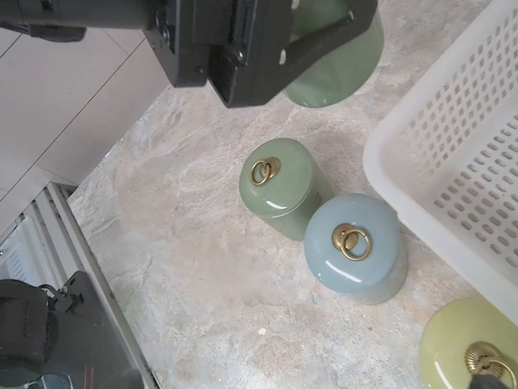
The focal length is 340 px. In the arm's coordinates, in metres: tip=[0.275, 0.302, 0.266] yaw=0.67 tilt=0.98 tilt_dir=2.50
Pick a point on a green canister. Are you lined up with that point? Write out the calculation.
Green canister: at (338, 68)
Where the gripper would land, going straight down: (407, 379)
Offset right in the picture ≈ 0.004 m
Offset up in the picture ≈ 0.147 m
Picture right, in the arm's axes = (cos(yaw), sin(yaw)) = (cos(0.67), sin(0.67)) = (0.784, 0.621)
Picture up, in the arm's axes = (-sin(yaw), cos(yaw)) = (-0.621, 0.784)
Move = offset right · picture right + offset up · picture up = 0.004 · (0.784, 0.621) + 0.147 · (-0.621, 0.784) = (-0.088, 0.118) m
Target = tip + move = (0.275, 0.302) + (-0.088, 0.118) = (0.187, 0.420) m
Length of the move = √((-0.088)² + 0.118²) = 0.147 m
Lined up (within 0.02 m)? 0.147 ≥ 0.02, so no
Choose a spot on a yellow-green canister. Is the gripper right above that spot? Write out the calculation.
Yellow-green canister: at (453, 360)
Where the gripper would land, going straight down: (407, 379)
Offset right in the picture ≈ 0.041 m
Offset up in the picture ≈ 0.011 m
Picture right, in the arm's axes = (cos(yaw), sin(yaw)) = (cos(0.67), sin(0.67)) = (0.784, 0.621)
Picture up, in the arm's axes = (-sin(yaw), cos(yaw)) = (-0.621, 0.784)
Move = offset right · picture right + offset up · picture up = 0.041 · (0.784, 0.621) + 0.011 · (-0.621, 0.784) = (0.025, 0.034) m
Target = tip + move = (0.275, 0.302) + (0.025, 0.034) = (0.300, 0.336) m
Length of the move = √(0.025² + 0.034²) = 0.042 m
Lined up (within 0.02 m)? 0.042 ≥ 0.02, so no
